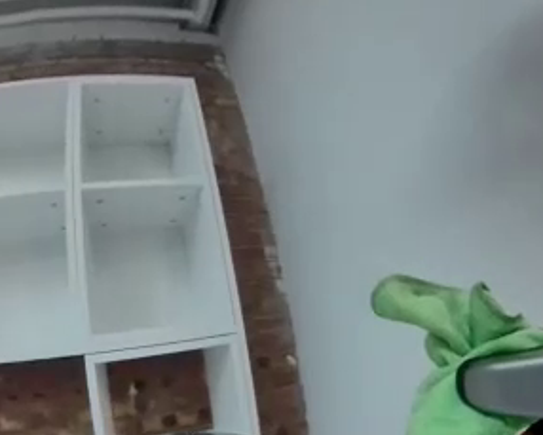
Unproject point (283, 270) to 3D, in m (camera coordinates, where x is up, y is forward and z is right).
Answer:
(-0.180, 1.003, 0.046)

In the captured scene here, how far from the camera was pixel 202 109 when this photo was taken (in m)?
1.149

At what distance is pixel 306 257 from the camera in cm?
90.5

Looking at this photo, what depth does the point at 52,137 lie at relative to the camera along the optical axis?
2.285 feet

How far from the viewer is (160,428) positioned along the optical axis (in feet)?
1.952

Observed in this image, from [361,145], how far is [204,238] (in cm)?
44.7

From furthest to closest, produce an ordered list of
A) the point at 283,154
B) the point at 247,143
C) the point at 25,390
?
the point at 247,143 → the point at 283,154 → the point at 25,390

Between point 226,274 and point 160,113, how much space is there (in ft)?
1.730

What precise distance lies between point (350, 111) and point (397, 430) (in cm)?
78.2

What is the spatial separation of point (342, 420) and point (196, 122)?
0.896 metres

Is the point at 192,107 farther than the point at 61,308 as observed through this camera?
Yes

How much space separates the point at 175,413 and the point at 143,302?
1.088 feet

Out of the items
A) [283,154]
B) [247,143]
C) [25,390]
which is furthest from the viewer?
[247,143]

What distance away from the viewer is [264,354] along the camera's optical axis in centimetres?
84.4

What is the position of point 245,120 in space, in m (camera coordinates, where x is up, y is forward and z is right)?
(0.401, 1.215, -0.094)

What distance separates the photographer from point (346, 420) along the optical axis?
0.702 m

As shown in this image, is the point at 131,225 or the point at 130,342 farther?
the point at 131,225

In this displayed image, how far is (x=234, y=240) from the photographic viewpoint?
961 millimetres

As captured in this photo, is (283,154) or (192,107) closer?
(192,107)

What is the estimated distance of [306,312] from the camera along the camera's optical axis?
2.929 ft

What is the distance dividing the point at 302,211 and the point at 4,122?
904mm

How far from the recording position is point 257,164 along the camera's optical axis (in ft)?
3.764

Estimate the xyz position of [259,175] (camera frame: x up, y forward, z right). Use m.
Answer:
(0.159, 1.129, -0.044)
